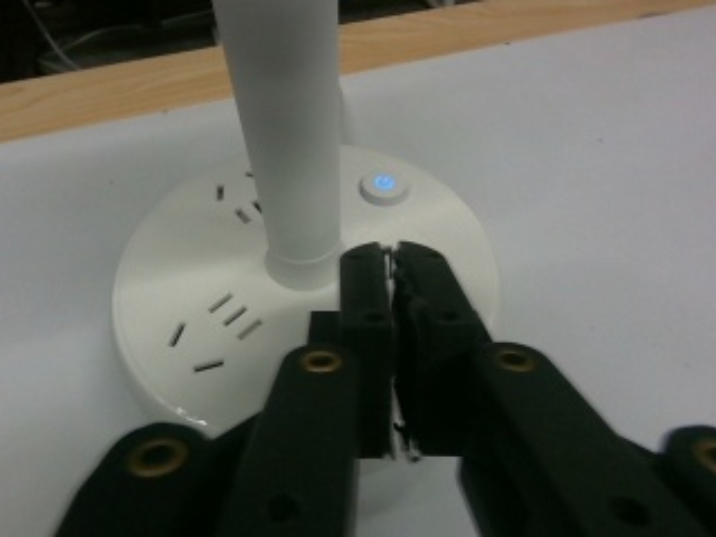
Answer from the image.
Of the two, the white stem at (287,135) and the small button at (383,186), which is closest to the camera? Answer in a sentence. In the depth comparison of the white stem at (287,135) and the small button at (383,186), the closer one is the white stem.
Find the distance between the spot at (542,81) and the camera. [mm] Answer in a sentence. The camera is separated from the spot at (542,81) by 264 millimeters.
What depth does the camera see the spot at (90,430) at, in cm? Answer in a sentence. Looking through the camera, the spot at (90,430) is about 14.3 centimeters away.
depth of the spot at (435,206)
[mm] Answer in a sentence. Looking through the camera, the spot at (435,206) is about 163 millimeters away.
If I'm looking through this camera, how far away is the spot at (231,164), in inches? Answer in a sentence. From where the picture was taken, the spot at (231,164) is about 6.8 inches away.
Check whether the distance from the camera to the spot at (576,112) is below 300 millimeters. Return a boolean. true
